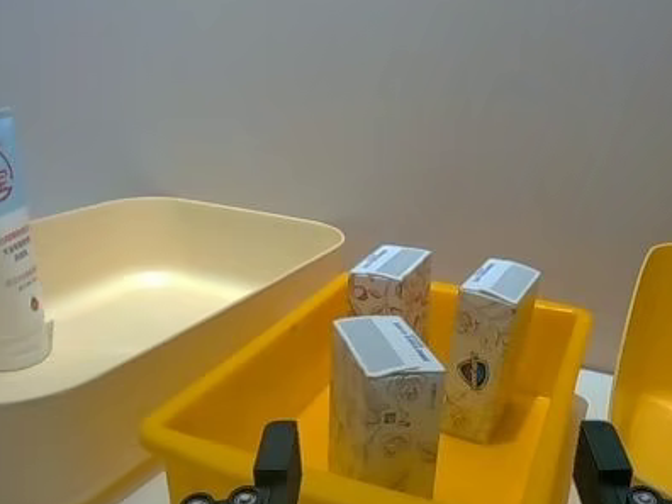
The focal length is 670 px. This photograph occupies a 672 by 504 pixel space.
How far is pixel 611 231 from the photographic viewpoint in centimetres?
46.9

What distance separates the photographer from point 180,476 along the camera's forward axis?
290 millimetres

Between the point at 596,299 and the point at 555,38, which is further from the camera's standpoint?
the point at 596,299

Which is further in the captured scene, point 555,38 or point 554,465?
point 555,38

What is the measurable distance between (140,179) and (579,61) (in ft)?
1.410

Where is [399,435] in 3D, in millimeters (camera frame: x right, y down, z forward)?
(28, 80, 284)

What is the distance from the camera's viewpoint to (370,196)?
1.838 feet

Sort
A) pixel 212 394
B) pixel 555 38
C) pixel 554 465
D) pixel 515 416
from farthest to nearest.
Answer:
pixel 555 38 → pixel 515 416 → pixel 212 394 → pixel 554 465

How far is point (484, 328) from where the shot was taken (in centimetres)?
37.3

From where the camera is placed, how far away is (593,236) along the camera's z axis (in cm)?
47.7

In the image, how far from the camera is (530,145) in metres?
0.483

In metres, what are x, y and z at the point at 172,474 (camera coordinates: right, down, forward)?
(-0.072, 0.098, 0.294)

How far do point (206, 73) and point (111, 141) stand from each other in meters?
0.142

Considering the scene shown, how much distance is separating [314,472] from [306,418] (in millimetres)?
165

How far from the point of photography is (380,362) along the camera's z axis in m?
0.283

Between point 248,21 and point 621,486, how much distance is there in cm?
51.1

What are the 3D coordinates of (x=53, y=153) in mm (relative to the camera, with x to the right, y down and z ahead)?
(-292, -101, 733)

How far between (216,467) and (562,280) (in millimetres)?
323

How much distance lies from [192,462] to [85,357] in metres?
0.271

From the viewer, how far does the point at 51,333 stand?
555mm

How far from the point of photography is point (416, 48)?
50.7 centimetres

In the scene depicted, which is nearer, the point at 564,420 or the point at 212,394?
the point at 564,420

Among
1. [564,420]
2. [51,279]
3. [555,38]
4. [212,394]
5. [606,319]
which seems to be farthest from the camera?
[51,279]
